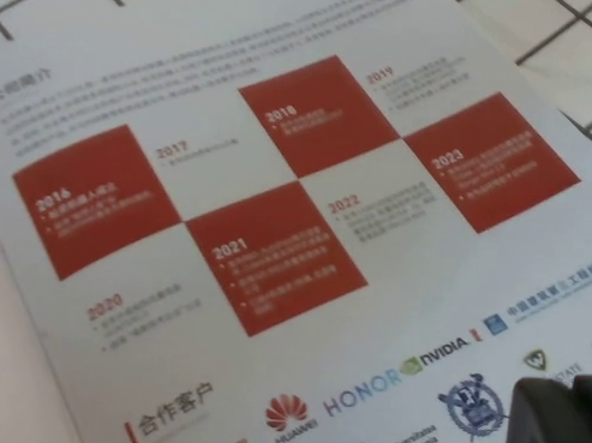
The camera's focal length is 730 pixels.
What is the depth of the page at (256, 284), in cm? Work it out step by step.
Actual size ≈ 23.2 cm
Edges: (54, 370), (589, 145)
Size in pixels = √((589 - 54)² + (370 - 145)²) = 580 px
Distance from the camera = focal length × actual size / size in pixels = 730 × 23.2 / 580 = 29.2 cm
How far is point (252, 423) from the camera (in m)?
0.243
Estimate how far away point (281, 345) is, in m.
0.257
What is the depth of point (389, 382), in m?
0.251
